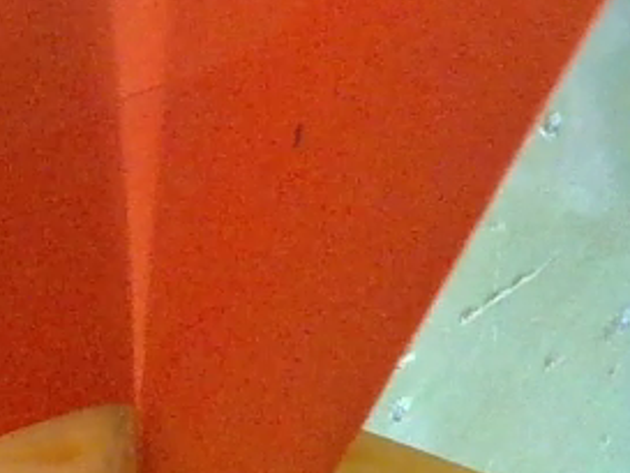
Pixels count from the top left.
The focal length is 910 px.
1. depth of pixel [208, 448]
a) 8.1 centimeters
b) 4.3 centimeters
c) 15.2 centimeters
a
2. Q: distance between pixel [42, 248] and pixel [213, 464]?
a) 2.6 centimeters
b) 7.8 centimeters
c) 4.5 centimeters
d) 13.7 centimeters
a
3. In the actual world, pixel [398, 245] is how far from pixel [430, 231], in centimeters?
0.3 centimeters.
